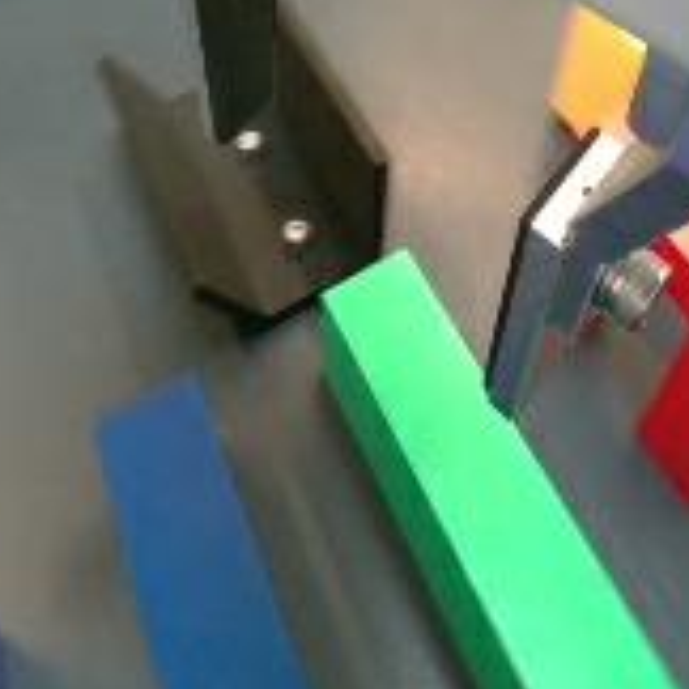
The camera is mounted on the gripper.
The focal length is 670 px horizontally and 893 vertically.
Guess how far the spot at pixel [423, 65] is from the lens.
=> 36.7 centimetres
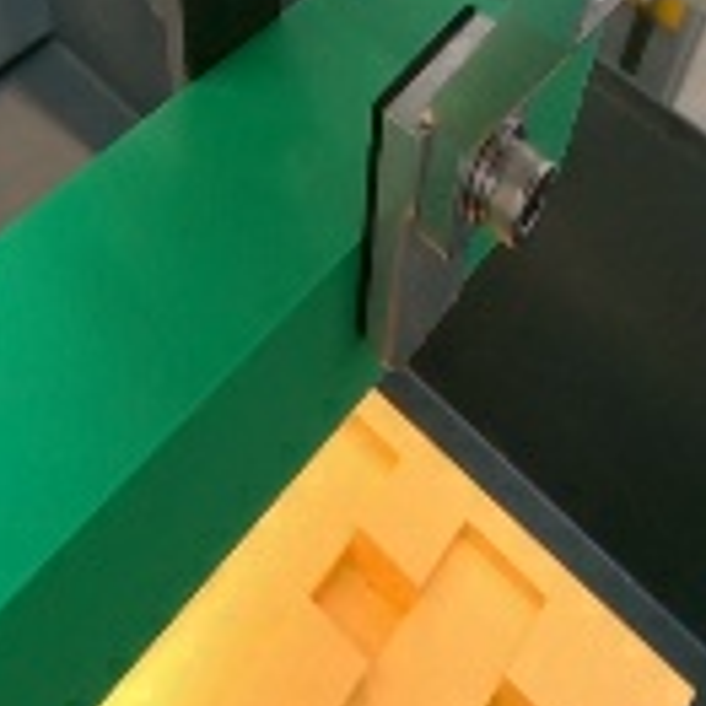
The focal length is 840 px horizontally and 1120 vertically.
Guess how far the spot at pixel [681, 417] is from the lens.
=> 37.3 centimetres
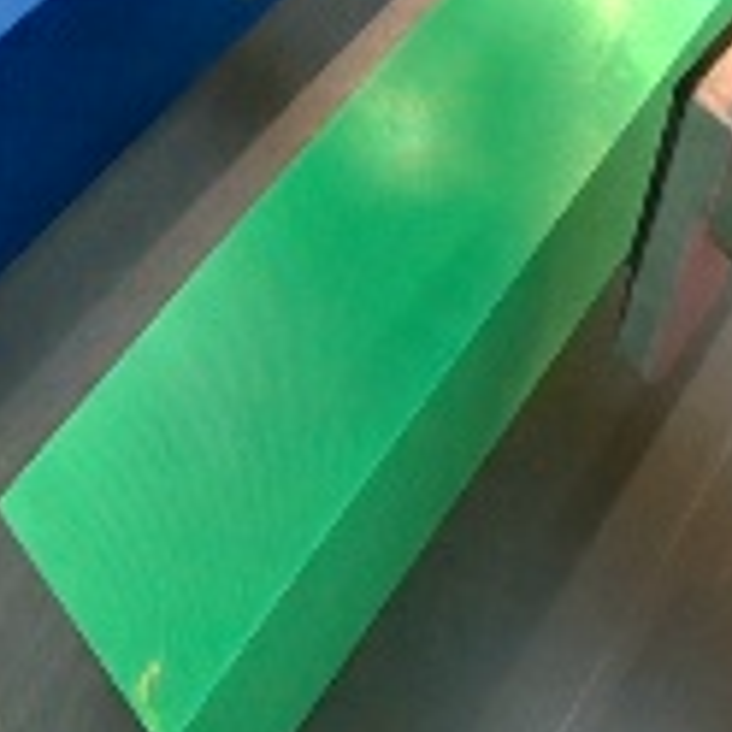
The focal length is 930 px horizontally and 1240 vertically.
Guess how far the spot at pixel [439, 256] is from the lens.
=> 13.6 centimetres
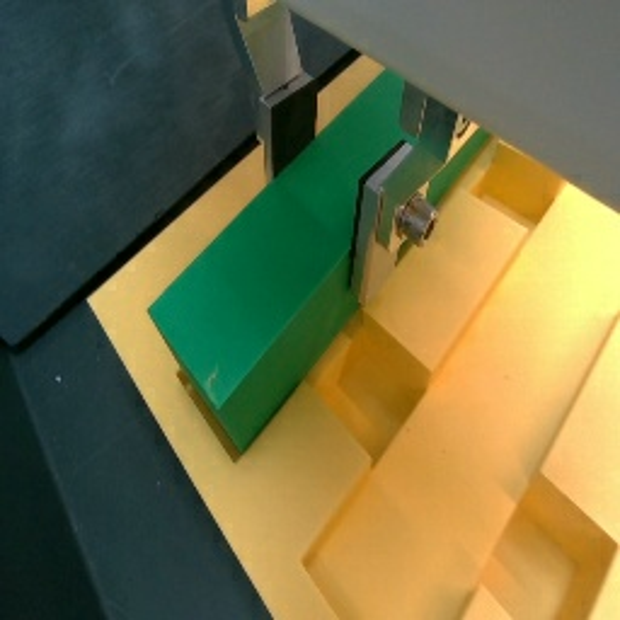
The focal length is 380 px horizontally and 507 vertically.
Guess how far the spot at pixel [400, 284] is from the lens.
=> 15.7 centimetres
